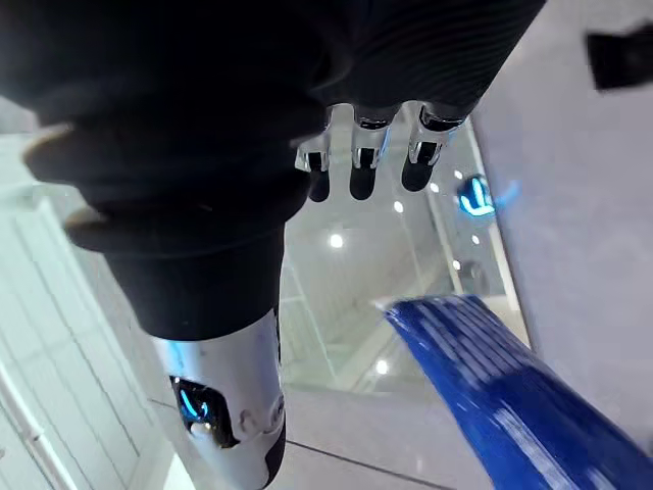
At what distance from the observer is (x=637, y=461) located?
0.339ft

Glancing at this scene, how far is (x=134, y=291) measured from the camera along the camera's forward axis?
0.059 m

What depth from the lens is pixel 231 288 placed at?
6.0 centimetres

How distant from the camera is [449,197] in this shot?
0.395 metres

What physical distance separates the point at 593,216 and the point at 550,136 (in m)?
0.094

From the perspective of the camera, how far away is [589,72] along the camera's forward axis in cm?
28.1

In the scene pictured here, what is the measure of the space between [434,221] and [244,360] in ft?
1.312

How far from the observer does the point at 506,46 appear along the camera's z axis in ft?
0.250

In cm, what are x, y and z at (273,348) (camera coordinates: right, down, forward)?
(-1.1, 2.2, 7.4)

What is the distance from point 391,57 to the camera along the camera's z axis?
7.5 cm

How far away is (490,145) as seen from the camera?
35.1 centimetres

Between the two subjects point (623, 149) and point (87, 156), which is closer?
point (87, 156)

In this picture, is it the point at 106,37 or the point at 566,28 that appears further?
the point at 566,28

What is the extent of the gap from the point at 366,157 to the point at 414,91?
8.8cm

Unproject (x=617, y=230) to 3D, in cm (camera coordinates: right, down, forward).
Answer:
(29.9, -2.6, 30.4)

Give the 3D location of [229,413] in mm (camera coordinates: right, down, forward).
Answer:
(-20, 36, 69)

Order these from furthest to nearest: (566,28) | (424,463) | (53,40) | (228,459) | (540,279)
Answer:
(424,463) → (540,279) → (566,28) → (228,459) → (53,40)

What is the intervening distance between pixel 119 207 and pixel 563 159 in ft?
1.307

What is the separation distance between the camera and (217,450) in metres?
0.072

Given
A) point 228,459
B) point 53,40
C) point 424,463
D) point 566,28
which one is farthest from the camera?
point 424,463

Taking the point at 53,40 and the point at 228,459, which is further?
the point at 228,459

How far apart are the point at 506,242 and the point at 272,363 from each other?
0.380 meters

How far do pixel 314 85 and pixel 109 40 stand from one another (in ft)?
0.110
